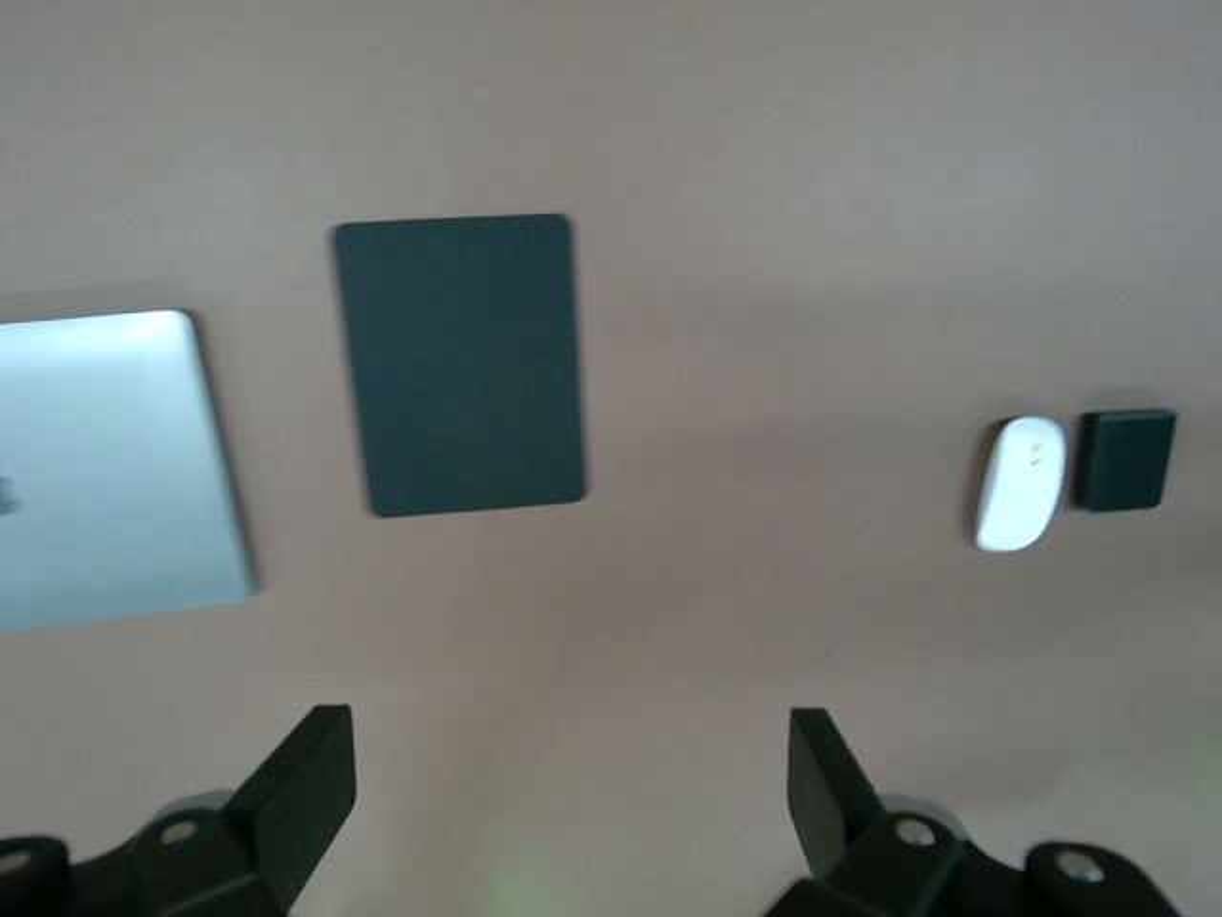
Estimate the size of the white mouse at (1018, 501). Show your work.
True size ≈ 11.3 cm
Edge pixels: (1009, 551), (1036, 416)
Apparent size = √((1036 − 1009)² + (551 − 416)²) = 138 px
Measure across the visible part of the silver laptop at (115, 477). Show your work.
True size ≈ 21.3 cm
Edge pixels: (102, 318), (127, 615)
Apparent size = √((127 − 102)² + (615 − 318)²) = 298 px
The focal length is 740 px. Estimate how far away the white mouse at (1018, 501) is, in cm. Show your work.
Depth = focal length × true size / apparent size = 740 × 11.3 / 138 = 60.6 cm
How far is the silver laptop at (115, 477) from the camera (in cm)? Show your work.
Depth = focal length × true size / apparent size = 740 × 21.3 / 298 = 52.9 cm
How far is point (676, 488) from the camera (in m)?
0.57
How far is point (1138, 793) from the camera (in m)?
0.72
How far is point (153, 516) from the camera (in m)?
0.52
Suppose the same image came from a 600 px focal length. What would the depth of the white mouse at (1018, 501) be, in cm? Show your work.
Depth = focal length × true size / apparent size = 600 × 11.3 / 138 = 49.1 cm
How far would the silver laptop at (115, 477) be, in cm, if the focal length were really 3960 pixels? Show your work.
Depth = focal length × true size / apparent size = 3960 × 21.3 / 298 = 283.0 cm
